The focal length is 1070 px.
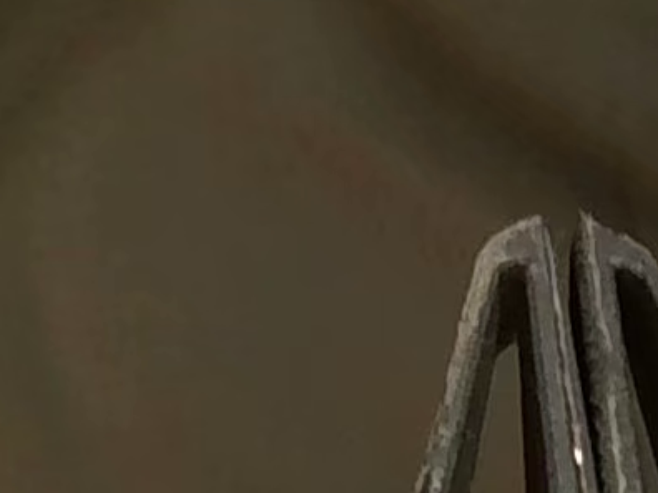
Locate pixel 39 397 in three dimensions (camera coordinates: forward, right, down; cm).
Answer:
(29.0, -7.4, 3.9)

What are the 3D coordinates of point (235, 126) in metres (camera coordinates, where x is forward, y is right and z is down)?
(0.280, -0.023, -0.030)

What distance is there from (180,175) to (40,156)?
0.131 feet

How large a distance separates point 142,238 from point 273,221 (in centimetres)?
3.6

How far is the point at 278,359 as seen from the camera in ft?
0.884

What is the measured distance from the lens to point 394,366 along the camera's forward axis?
10.25 inches

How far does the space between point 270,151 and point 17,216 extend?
7.2cm

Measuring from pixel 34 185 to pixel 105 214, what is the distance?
0.022 meters

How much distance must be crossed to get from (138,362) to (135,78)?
0.074m

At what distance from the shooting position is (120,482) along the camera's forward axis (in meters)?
0.280

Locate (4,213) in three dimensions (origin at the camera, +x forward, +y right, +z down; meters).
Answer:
(0.298, -0.084, -0.009)

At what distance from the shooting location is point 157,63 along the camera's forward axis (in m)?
0.292

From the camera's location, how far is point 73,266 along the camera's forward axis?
0.952ft

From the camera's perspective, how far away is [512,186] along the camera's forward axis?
0.856 ft

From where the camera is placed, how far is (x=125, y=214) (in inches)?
11.29

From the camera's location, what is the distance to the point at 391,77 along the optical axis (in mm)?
274

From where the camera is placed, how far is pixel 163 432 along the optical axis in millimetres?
278

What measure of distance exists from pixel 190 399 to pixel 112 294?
0.114 ft
